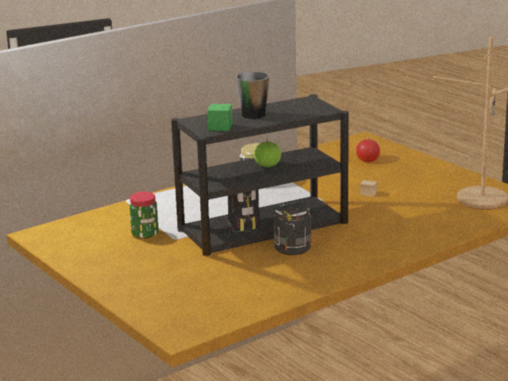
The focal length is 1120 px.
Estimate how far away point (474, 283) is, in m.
4.114
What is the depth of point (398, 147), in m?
3.179
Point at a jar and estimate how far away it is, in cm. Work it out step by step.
Location: (292, 228)
Opposite edges: (292, 202), (292, 255)
Size in pixels = 255 - 202 = 53 px
Actual size ≈ 12.2 cm
Distance from the camera = focal length · actual size / size in pixels = 1120 · 12.2 / 53 = 257.8 cm
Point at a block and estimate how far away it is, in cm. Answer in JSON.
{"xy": [368, 188], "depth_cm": 284.2}
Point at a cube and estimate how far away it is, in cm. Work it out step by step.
Location: (220, 117)
Opposite edges: (219, 104), (219, 130)
Size in pixels = 130 - 104 = 26 px
Actual size ≈ 5.9 cm
Distance from the camera = focal length · actual size / size in pixels = 1120 · 5.9 / 26 = 254.2 cm
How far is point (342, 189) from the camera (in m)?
2.654
